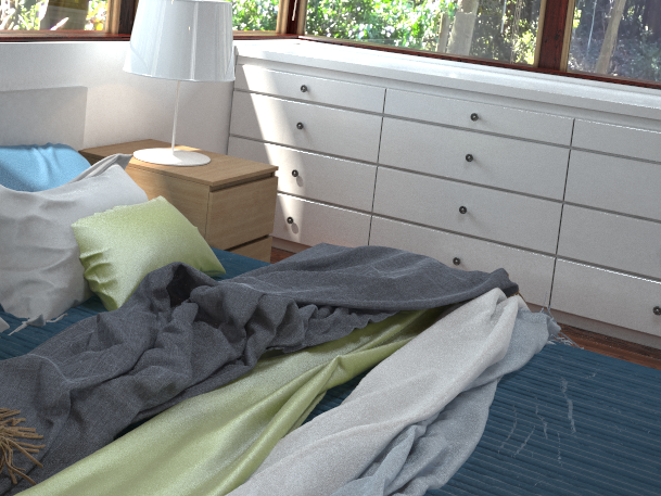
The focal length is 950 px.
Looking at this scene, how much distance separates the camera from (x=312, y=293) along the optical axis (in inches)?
94.4

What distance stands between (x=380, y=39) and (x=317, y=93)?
754mm

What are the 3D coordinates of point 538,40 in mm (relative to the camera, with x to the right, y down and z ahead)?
(950, -937, 4248)

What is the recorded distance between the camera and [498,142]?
3.72m

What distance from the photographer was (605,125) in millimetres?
3516

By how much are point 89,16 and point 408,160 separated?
140 centimetres

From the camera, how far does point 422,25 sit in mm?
4508

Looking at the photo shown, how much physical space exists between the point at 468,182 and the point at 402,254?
43.3 inches

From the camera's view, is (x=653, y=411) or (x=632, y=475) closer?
(x=632, y=475)

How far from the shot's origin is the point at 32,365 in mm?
1837

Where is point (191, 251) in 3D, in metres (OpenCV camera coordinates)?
(-0.39, 0.01, 2.72)

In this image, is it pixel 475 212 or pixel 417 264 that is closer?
pixel 417 264

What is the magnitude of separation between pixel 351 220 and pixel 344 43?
1023 millimetres

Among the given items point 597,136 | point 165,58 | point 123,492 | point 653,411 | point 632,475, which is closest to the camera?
point 123,492

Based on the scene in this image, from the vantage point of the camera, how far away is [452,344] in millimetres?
2451

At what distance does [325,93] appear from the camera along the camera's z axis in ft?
13.2

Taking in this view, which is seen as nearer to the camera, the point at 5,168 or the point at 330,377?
the point at 330,377

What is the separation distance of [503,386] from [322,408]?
0.48m

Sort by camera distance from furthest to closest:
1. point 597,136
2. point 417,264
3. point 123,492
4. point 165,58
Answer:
point 597,136
point 165,58
point 417,264
point 123,492

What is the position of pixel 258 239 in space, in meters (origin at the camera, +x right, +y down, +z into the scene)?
(-0.26, -0.04, 3.54)

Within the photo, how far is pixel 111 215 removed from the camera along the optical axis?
262 centimetres

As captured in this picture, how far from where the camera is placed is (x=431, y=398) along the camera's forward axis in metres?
2.03

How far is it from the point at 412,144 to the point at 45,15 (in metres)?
1.54
